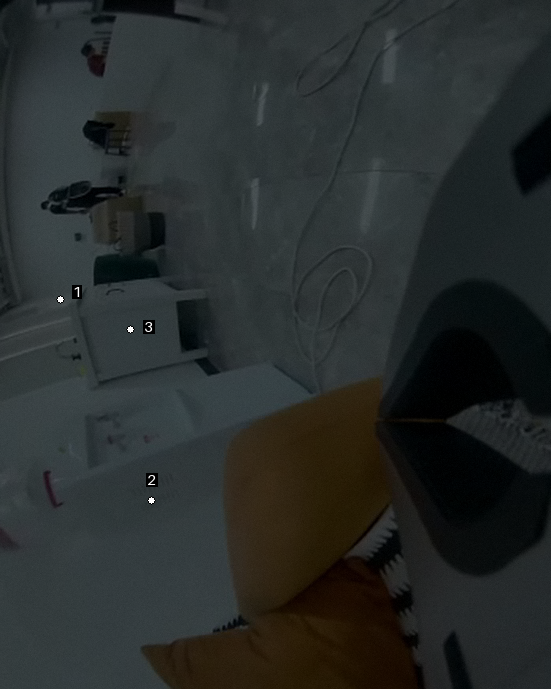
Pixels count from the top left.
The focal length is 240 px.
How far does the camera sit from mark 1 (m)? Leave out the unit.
2.94
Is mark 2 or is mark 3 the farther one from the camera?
mark 3
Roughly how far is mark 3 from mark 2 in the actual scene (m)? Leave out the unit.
0.96
